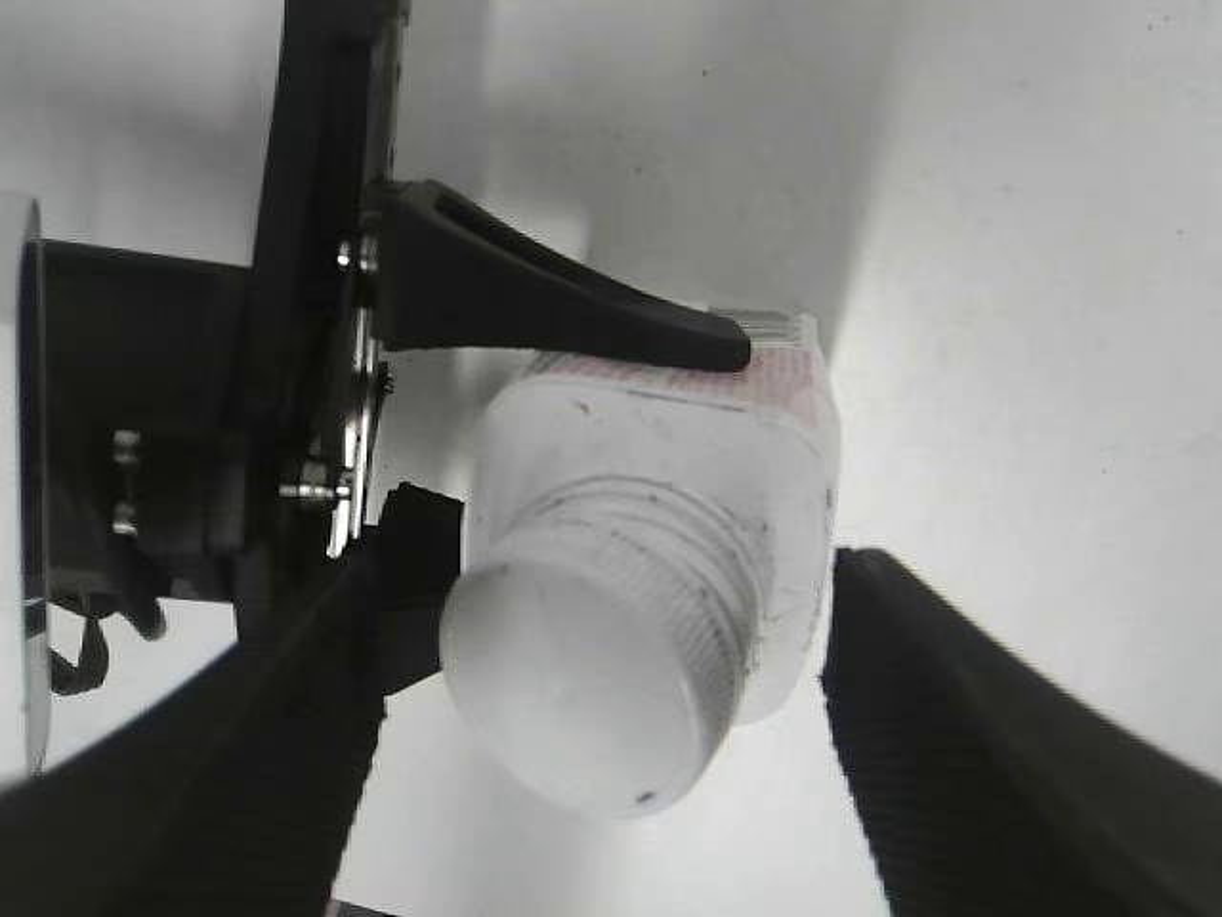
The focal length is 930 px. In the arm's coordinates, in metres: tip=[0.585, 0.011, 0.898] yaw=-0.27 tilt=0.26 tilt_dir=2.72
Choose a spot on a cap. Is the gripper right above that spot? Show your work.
Cap: pixel (594, 679)
Where the gripper would land: (606, 619)
Error right in the image ≈ 0.000 m
Error up in the image ≈ -0.005 m
Image right, in the arm's axes = (cos(yaw), sin(yaw)) = (cos(-0.27), sin(-0.27)) = (0.964, -0.267)
Image up, in the arm's axes = (-sin(yaw), cos(yaw)) = (0.267, 0.964)
Move = error right * image right + error up * image up = 0.000 * (0.964, -0.267) + (-0.005) * (0.267, 0.964) = (-0.001, -0.005) m
Target = tip + move = (0.585, 0.011) + (-0.001, -0.005) = (0.584, 0.006) m
Length of the move = sqrt((-0.001)^2 + (-0.005)^2) = 0.005 m
Lined up (within 0.02 m)? 0.005 < 0.02, so yes
